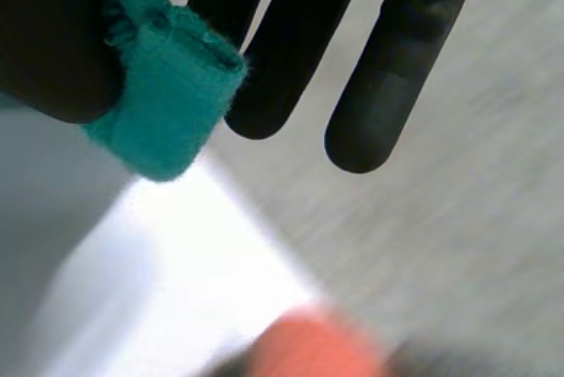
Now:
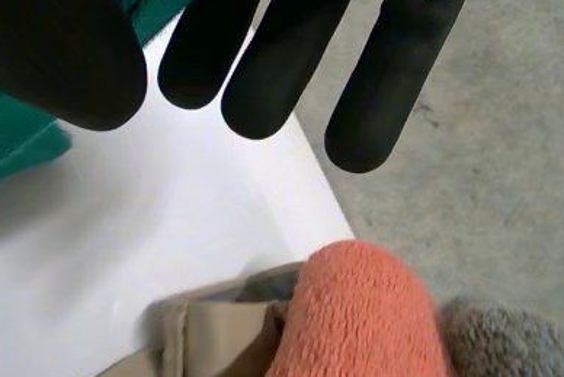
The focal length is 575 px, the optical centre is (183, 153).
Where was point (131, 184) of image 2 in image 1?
[51, 337]
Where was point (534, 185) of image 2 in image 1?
[441, 229]
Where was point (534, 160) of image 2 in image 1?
[434, 207]
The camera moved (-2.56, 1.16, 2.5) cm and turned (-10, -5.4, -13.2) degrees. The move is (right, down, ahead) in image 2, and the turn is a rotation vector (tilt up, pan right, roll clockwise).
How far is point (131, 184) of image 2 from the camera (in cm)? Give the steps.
In image 1: (51, 337)
Lens distortion: small
Without the rotation = (51, 337) rotated by (10, 5.4, 13.2) degrees = (85, 203)
Disparity in x = 85 - 131 = -46 px
Pixels from centre = 85 - 183 = -98 px
Depth = (focal length * move right - pixels from centre * move ahead) / disparity = (575 * (-2.56) - (-98) * 2.5) / (-46) = (-1472 - (-245)) / (-46) = -1227 / (-46) = 26.7 cm
